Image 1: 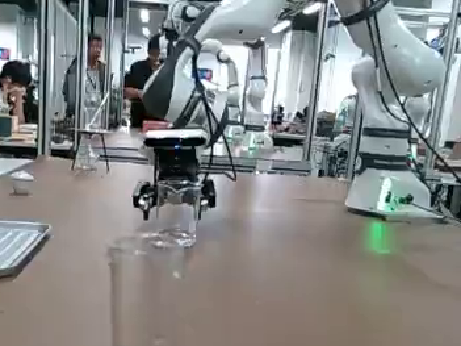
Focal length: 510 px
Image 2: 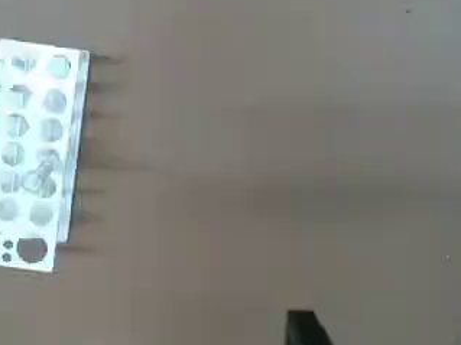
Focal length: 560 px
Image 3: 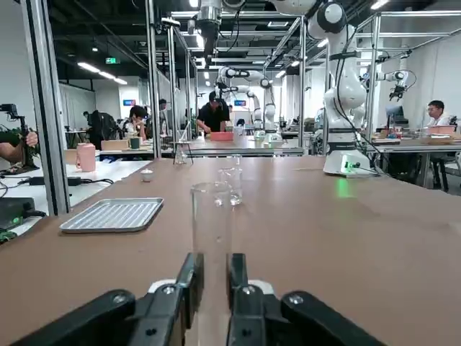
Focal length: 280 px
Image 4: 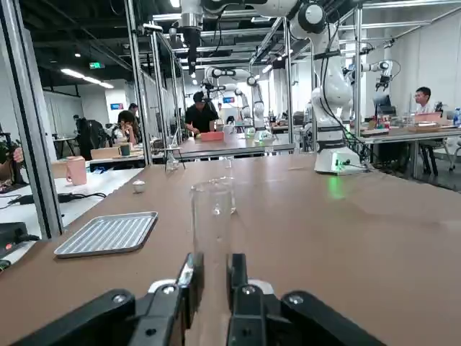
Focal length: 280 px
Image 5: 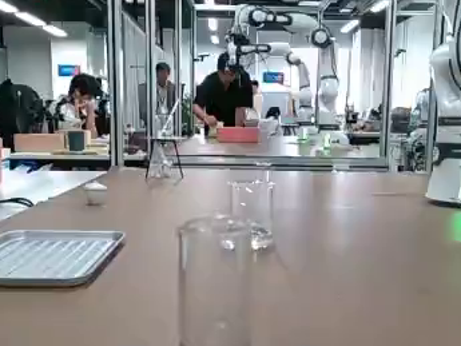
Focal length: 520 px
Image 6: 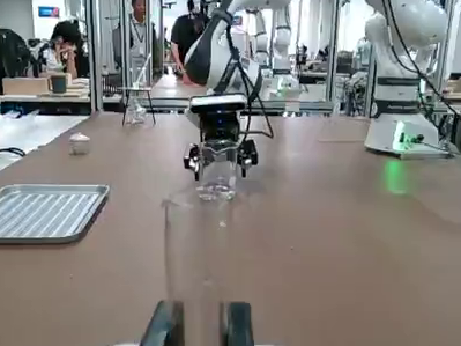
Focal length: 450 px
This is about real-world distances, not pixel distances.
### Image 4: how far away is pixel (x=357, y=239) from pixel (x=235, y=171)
922 millimeters.

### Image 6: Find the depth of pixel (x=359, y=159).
1186 millimeters.

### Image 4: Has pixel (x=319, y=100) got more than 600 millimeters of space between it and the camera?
Yes.

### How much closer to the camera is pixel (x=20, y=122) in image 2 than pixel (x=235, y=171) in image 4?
962 millimeters.

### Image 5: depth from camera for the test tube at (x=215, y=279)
131 millimeters.

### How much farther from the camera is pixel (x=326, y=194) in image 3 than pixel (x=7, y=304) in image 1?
406 millimeters.

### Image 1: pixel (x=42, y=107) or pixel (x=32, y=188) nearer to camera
Pixel (x=32, y=188).

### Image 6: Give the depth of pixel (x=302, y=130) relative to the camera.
1618 millimeters.

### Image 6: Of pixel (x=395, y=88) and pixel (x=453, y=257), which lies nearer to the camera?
Pixel (x=453, y=257).

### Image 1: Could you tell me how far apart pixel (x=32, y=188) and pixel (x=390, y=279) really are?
862 millimeters.

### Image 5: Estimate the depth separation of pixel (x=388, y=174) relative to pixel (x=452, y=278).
1170 millimeters.

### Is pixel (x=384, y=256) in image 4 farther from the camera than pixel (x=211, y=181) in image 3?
No.

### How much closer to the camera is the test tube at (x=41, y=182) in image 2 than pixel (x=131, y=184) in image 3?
612 millimeters.

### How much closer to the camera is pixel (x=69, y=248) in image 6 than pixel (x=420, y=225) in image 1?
580 millimeters.

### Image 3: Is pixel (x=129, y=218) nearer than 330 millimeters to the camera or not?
No.

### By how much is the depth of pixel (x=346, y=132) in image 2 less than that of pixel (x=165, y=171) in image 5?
1089 millimeters.

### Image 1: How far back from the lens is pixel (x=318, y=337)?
520 millimeters.

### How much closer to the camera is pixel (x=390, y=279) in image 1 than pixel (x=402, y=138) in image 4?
2006 millimeters.

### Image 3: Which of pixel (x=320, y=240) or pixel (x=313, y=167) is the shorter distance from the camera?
Pixel (x=320, y=240).

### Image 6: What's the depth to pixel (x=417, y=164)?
1144 millimeters.

